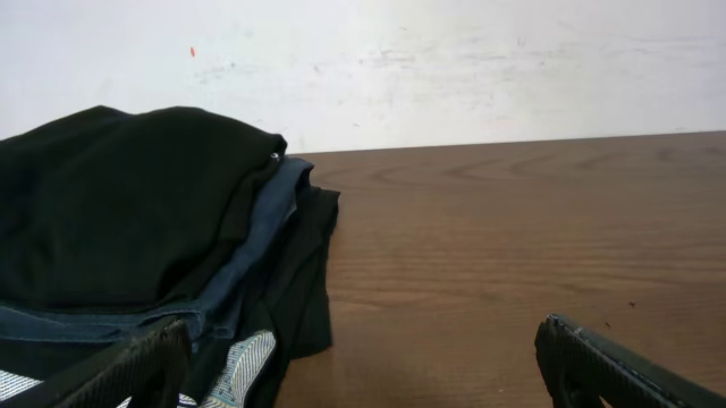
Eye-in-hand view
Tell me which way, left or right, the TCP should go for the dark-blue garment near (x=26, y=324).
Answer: The answer is left.
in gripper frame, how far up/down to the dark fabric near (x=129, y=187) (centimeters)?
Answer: Move the gripper 3 centimeters down.
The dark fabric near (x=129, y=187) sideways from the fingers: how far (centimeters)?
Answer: Should be 17 centimeters to the left.
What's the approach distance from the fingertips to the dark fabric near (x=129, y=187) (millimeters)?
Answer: Around 167 millimeters to go.
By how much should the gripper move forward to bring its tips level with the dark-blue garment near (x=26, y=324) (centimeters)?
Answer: That'd be 9 centimeters.
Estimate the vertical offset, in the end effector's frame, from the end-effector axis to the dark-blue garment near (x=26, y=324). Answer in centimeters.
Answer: You'd move 9 centimeters down.
